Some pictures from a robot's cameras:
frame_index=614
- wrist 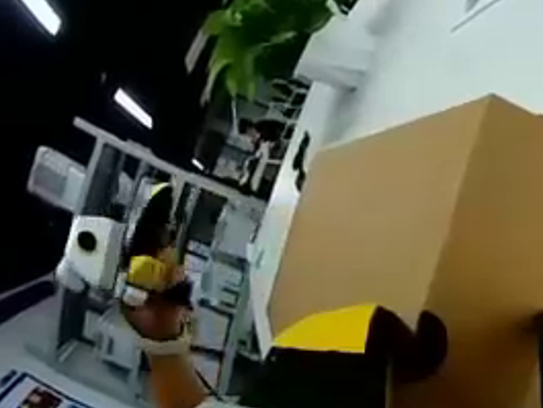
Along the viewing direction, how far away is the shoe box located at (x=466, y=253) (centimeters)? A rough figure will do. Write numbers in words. ten centimetres
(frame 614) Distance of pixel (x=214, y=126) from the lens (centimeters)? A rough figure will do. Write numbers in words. five hundred thirty-six centimetres
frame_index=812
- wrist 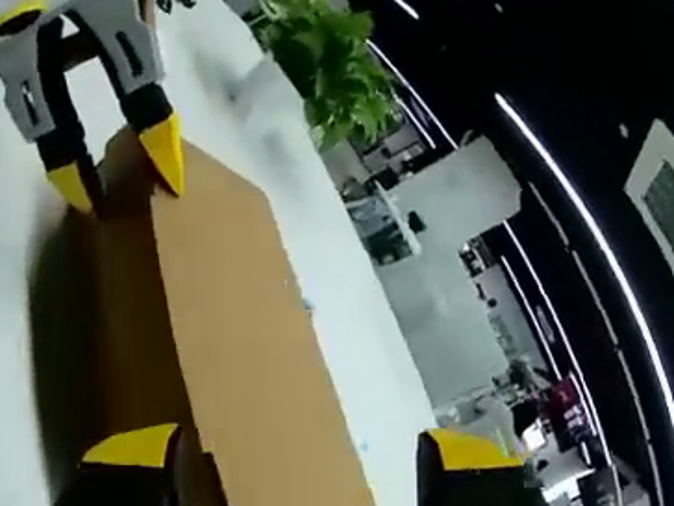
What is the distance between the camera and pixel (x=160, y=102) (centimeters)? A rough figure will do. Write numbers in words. nineteen centimetres
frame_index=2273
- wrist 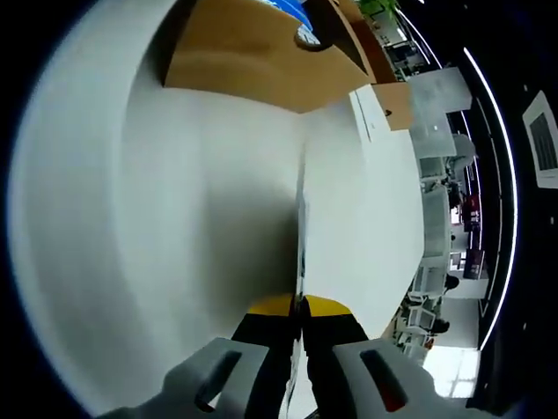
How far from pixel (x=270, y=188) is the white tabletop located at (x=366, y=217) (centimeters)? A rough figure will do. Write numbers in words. eighteen centimetres
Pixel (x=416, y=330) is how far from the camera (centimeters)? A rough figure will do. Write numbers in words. one hundred ninety-five centimetres
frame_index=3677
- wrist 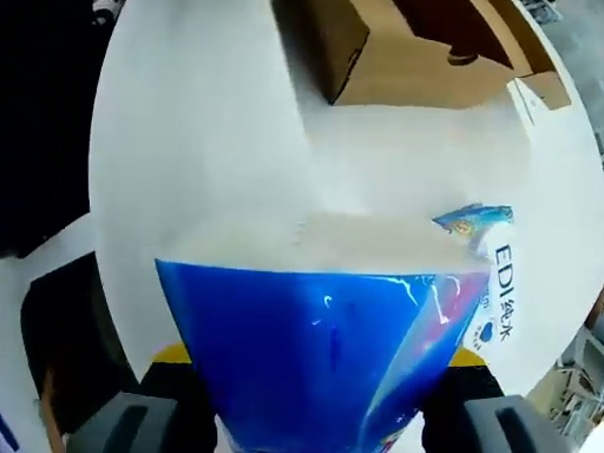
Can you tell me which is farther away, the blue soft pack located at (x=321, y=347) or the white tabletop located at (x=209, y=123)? the white tabletop
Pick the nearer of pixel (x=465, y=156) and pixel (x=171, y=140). pixel (x=171, y=140)
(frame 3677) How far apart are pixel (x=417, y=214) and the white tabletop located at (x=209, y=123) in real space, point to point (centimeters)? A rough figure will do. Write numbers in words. nineteen centimetres
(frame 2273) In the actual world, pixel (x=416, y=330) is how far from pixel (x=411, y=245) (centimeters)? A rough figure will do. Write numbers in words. three hundred two centimetres
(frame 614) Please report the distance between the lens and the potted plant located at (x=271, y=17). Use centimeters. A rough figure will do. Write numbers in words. seventy-three centimetres
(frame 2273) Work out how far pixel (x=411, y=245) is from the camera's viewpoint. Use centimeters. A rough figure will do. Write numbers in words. forty-seven centimetres
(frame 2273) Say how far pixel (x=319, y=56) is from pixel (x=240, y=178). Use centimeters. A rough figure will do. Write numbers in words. eleven centimetres
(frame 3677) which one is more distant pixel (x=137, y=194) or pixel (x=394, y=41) pixel (x=137, y=194)
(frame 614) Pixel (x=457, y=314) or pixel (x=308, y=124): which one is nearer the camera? pixel (x=457, y=314)
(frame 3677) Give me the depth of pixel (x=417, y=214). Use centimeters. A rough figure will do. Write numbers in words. nineteen centimetres
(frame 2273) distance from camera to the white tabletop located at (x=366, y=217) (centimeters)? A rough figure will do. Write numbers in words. twenty-seven centimetres
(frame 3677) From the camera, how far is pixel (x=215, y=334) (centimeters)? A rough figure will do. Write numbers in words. six centimetres
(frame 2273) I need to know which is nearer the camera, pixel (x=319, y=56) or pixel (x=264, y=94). pixel (x=319, y=56)
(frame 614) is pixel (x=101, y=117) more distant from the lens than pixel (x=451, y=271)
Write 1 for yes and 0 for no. 1
